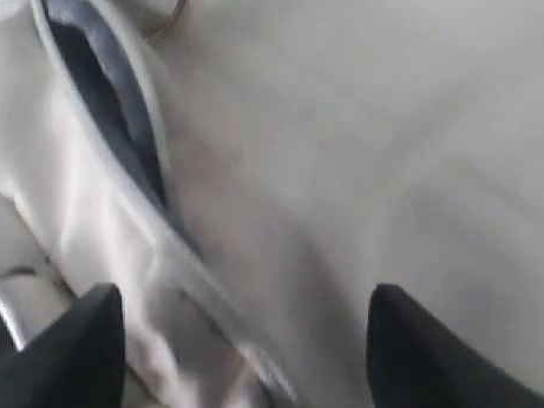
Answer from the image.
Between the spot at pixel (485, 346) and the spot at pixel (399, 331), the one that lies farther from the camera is the spot at pixel (485, 346).
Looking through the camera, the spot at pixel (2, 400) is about 7.5 centimeters away.
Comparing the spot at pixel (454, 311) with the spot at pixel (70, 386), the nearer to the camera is the spot at pixel (70, 386).
